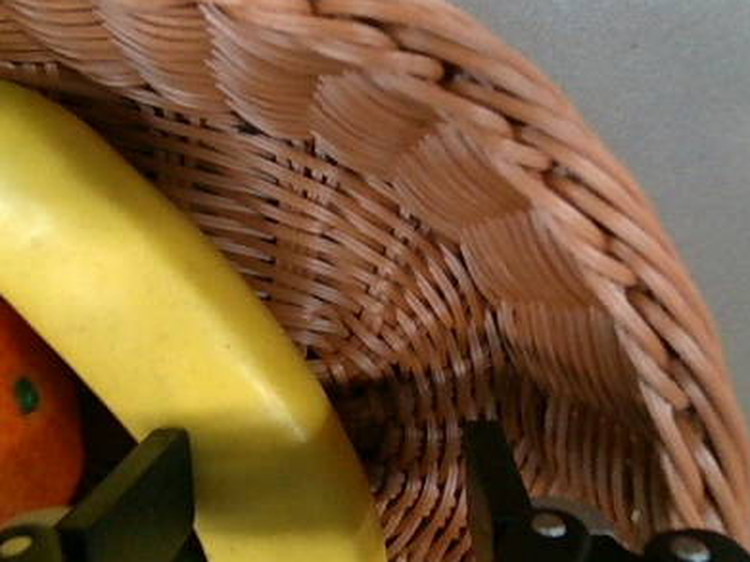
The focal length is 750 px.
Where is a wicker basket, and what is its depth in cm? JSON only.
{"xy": [459, 257], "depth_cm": 17.2}
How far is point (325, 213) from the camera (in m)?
0.17
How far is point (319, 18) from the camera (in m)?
0.11
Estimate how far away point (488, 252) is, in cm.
15.8
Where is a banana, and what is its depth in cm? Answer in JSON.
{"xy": [102, 263], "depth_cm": 13.8}
